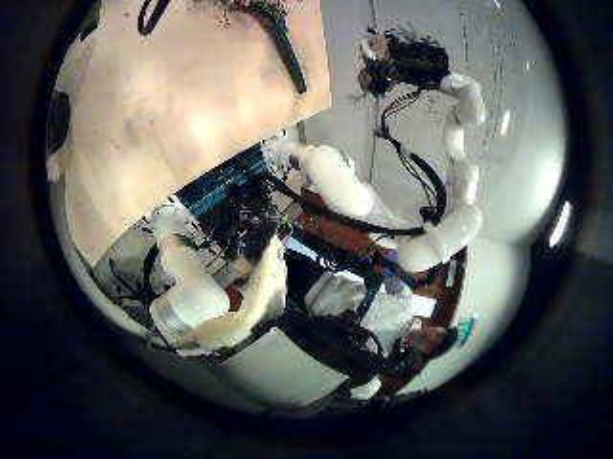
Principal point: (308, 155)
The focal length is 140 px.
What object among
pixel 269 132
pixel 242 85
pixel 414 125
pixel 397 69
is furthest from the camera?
pixel 414 125

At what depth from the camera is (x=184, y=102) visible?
0.850 feet

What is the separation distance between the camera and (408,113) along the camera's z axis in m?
0.884

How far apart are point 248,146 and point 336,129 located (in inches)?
40.56

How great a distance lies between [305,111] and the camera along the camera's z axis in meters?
0.612

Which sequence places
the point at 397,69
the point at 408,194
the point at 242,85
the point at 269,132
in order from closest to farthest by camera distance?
the point at 397,69 < the point at 242,85 < the point at 269,132 < the point at 408,194

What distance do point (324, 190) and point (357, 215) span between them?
0.296ft

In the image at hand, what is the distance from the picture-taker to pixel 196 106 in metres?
0.284

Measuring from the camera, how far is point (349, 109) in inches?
45.87

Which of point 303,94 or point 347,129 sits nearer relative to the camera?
point 303,94

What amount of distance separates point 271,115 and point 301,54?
0.290 m

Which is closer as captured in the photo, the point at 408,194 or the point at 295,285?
the point at 295,285

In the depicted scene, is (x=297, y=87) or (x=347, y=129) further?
(x=347, y=129)

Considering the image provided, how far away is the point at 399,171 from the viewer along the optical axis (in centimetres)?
112.4

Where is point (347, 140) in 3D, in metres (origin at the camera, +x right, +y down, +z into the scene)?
(0.363, -0.135, 1.318)

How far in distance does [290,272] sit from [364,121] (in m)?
1.165

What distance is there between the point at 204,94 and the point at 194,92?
2.5 centimetres

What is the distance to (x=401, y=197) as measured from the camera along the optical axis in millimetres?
1213

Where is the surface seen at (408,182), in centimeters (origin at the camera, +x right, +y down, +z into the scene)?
(88.4, 24.3, 110.6)

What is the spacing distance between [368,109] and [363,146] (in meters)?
0.333

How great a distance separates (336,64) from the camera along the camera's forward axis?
1030mm

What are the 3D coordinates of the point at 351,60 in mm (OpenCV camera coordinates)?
(324, -718, 947)

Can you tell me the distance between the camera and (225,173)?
0.438m
